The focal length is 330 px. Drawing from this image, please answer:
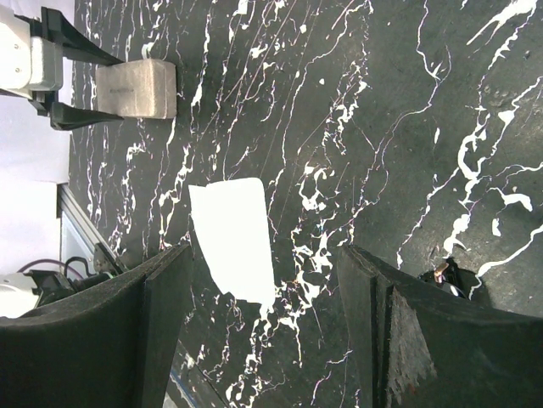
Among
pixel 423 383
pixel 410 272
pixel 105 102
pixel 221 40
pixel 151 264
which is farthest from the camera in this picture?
pixel 105 102

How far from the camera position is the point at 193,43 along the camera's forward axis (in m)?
0.38

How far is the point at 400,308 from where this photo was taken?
0.09 meters

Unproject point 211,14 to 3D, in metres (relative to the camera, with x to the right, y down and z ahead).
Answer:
(-0.064, -0.203, 0.349)

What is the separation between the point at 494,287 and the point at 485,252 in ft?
0.08

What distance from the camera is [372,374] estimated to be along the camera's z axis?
116mm

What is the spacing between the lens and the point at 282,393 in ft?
1.19

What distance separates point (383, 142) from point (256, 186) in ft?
0.46

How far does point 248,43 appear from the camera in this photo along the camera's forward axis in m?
0.32

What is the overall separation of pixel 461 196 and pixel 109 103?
0.45 metres

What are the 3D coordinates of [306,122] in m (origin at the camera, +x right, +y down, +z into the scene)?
(0.030, -0.073, 0.290)

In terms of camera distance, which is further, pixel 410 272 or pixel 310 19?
pixel 310 19

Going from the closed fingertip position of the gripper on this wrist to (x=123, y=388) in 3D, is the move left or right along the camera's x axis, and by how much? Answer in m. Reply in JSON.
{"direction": "left", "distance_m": 0.029}

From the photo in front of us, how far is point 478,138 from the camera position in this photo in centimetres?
20.7

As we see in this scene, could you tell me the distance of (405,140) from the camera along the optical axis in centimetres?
23.7

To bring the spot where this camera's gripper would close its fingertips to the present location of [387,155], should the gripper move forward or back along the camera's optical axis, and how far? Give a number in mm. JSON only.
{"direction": "forward", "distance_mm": 98}

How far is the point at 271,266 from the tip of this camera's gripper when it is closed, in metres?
0.20

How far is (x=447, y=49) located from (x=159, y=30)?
0.35m

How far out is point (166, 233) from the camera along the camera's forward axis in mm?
477

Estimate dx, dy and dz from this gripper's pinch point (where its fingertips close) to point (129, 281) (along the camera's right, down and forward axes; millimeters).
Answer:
(-35, 6, -49)

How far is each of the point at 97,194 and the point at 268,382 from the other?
466 millimetres

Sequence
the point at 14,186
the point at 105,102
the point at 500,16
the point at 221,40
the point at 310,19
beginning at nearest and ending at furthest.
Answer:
the point at 500,16
the point at 310,19
the point at 221,40
the point at 105,102
the point at 14,186

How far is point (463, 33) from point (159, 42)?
35.5 cm

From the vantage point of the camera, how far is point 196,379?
488 millimetres

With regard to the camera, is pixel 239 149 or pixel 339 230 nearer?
pixel 339 230

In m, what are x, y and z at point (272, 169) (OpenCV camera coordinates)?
(0.001, -0.036, 0.325)

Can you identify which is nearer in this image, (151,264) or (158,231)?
(151,264)
